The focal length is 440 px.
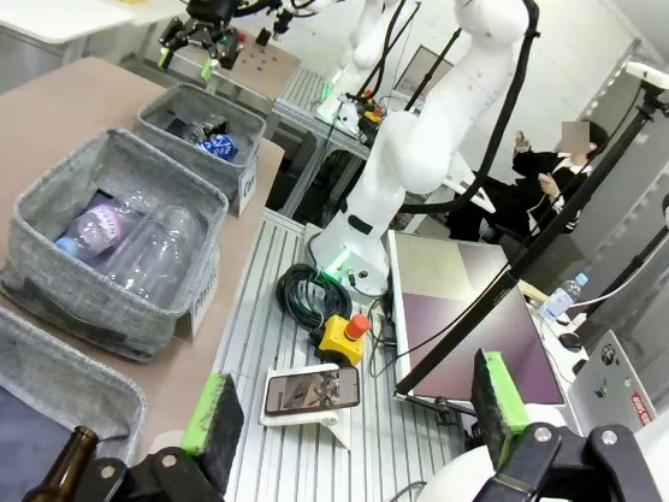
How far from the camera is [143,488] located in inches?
3.50

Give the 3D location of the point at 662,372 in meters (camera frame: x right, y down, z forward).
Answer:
(1.823, 0.666, 1.868)

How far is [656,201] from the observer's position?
2.215 metres

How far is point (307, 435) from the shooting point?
0.653 meters

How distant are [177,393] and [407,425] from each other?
48.8 centimetres

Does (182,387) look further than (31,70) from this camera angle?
No

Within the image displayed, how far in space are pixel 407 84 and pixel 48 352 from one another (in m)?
2.507

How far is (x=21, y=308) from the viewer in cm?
39.8

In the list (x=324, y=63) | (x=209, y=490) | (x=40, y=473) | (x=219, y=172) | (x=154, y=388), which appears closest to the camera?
(x=209, y=490)

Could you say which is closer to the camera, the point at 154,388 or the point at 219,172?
the point at 154,388

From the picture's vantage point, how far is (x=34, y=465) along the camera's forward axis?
29.1 cm

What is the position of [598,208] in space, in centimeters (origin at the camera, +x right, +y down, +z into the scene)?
(184.2, -30.1, 265.3)

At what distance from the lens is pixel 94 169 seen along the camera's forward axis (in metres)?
0.536

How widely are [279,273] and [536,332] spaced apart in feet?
1.995

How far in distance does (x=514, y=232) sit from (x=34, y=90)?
2459 millimetres

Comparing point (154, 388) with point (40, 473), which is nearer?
point (40, 473)

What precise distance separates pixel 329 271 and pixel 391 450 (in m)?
0.402

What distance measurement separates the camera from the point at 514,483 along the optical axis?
0.078m

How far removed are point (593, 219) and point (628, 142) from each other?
2.676 m

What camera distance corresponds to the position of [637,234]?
7.523 feet

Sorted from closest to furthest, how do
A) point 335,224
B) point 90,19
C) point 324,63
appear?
point 335,224, point 90,19, point 324,63

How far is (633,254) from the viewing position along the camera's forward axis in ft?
7.482

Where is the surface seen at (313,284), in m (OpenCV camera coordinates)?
(-0.045, 0.071, 0.922)
